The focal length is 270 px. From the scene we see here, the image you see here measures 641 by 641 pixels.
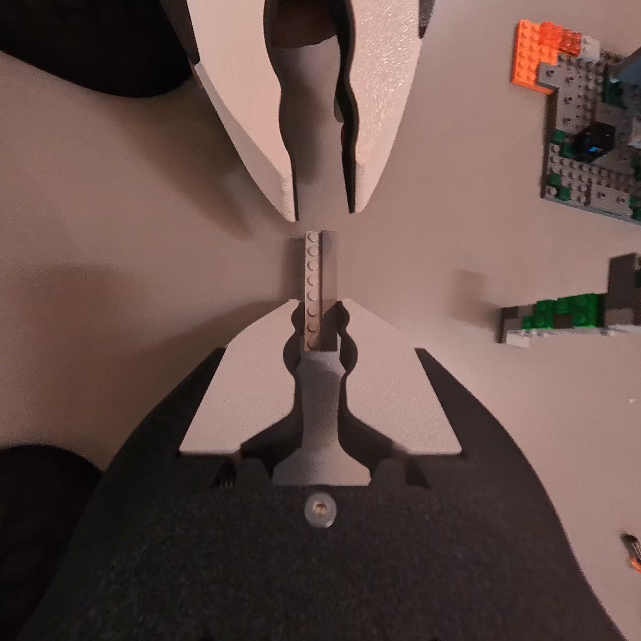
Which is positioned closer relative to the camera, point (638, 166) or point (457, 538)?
point (457, 538)

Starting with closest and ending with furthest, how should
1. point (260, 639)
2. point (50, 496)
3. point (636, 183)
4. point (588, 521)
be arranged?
point (260, 639), point (50, 496), point (588, 521), point (636, 183)

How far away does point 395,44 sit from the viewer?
0.284 ft

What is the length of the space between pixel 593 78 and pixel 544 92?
43mm

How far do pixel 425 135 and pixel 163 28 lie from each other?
161 mm

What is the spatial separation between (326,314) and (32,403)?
0.502 ft

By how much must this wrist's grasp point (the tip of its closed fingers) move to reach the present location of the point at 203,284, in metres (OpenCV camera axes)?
(-0.066, -0.011, 0.007)

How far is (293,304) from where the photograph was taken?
0.120m

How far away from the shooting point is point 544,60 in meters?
0.193

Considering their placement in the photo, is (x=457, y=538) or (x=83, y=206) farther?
(x=83, y=206)

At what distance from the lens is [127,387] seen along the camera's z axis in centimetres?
14.1

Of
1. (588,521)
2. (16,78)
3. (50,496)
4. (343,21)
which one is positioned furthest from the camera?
(588,521)

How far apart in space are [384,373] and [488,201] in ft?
0.552

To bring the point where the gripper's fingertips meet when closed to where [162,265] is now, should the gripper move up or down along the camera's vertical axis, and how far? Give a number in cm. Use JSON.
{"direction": "up", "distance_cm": 2.2}

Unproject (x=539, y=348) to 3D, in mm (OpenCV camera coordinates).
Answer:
(147, 19, 181)

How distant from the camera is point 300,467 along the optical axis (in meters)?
0.152

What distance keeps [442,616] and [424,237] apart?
17.4 centimetres

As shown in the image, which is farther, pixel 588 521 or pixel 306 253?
pixel 588 521

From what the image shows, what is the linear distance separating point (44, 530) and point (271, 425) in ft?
0.433

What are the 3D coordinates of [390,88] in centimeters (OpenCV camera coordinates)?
(2.4, -7.9, 9.1)

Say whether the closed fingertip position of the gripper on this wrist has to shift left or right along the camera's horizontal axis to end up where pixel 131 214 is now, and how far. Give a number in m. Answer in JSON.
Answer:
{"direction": "left", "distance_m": 0.104}

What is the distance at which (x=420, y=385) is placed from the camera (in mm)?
80

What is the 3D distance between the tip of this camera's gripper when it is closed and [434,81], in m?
0.178

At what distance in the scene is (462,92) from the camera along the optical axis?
0.613 feet

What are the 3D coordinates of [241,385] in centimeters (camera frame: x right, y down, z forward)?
(-2.3, 1.9, 8.0)

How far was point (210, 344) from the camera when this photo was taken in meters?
0.149

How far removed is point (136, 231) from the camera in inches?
5.81
